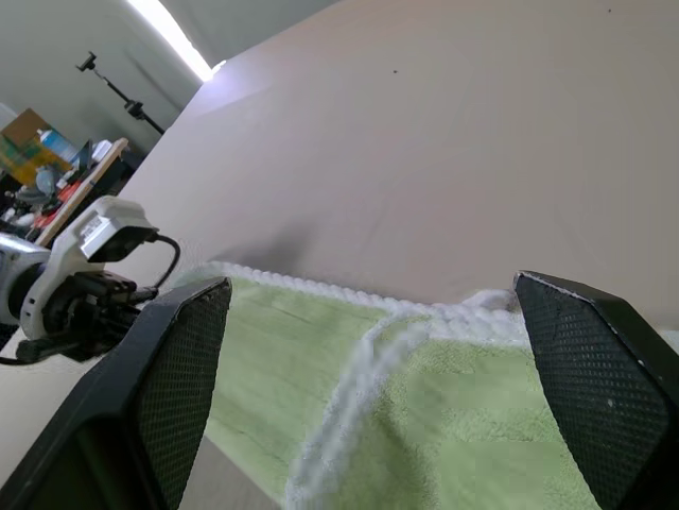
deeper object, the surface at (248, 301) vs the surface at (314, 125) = surface at (314, 125)
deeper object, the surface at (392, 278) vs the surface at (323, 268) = surface at (323, 268)
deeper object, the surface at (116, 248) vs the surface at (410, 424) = surface at (116, 248)
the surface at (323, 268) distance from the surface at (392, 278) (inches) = 2.3
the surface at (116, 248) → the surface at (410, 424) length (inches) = 9.3
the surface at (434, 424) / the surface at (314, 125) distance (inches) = 13.3
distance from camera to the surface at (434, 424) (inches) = 7.1
